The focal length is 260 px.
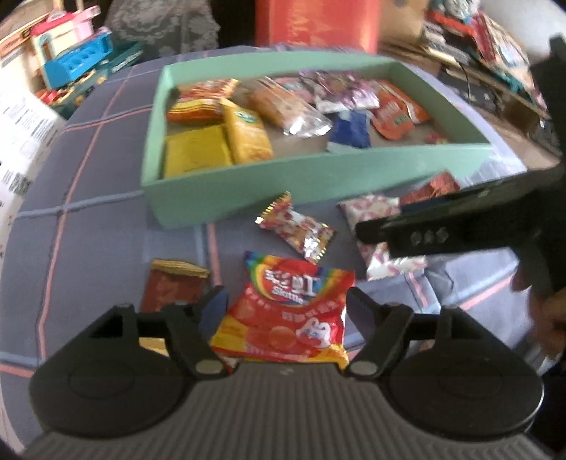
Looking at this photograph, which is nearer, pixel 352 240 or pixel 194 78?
pixel 352 240

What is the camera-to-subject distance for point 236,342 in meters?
0.15

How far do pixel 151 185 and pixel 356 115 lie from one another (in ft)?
0.82

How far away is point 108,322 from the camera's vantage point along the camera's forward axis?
0.07 meters

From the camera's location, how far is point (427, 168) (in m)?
0.24

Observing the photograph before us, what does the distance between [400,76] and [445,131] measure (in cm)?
13.4

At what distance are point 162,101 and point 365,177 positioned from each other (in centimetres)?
24.0

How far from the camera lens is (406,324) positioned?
0.08 meters

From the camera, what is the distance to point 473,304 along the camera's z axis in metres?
0.19

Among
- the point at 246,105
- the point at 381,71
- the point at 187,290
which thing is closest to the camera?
the point at 187,290

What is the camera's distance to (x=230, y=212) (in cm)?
21.5

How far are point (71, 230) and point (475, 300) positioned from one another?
391 mm

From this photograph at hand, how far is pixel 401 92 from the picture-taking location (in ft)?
1.16

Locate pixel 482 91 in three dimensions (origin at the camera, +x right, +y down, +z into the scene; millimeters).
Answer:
(864, -596, 795)

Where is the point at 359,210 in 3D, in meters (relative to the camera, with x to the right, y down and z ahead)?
(0.064, -0.014, 0.223)

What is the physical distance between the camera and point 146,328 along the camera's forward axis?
3.22 inches

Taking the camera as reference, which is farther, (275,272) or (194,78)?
(194,78)

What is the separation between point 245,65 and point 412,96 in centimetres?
27.0

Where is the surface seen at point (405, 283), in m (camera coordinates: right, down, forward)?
(0.099, 0.047, 0.198)

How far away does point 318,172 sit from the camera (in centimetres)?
20.4

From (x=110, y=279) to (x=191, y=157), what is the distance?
0.13m

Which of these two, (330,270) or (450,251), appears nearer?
(450,251)

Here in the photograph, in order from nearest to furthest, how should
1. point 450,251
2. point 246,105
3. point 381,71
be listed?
point 450,251, point 246,105, point 381,71
